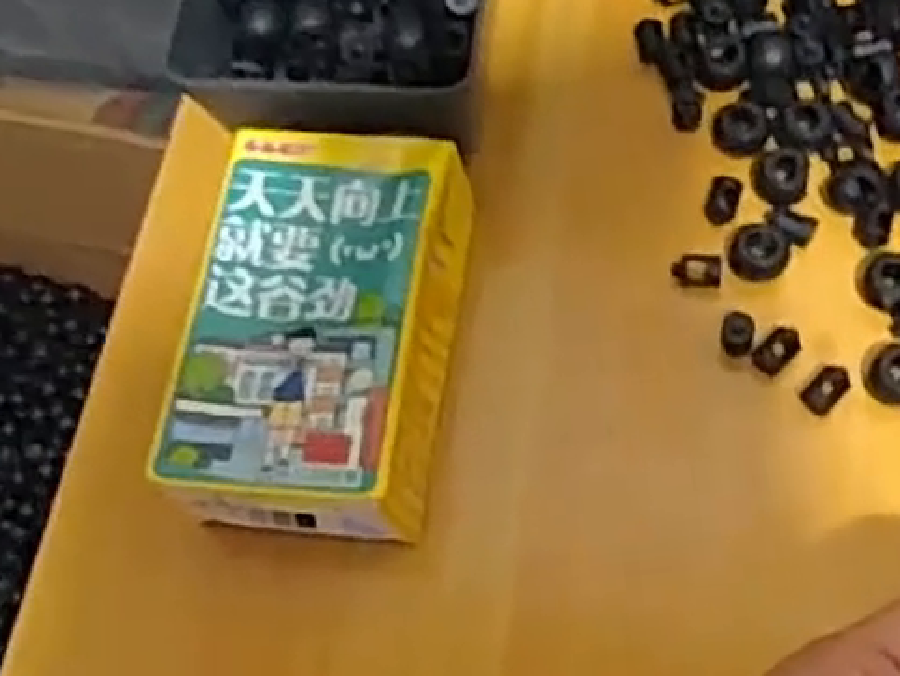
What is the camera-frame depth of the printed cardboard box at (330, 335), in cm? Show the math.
Edges: (349, 135), (278, 531)
True size across the view ~ 11.2 cm
Size in pixels = sqrt((349 - 278)**2 + (531 - 135)**2) = 402 px
Focal length ~ 1280 px
Depth = focal length * true size / size in pixels = 1280 * 11.2 / 402 = 35.7 cm
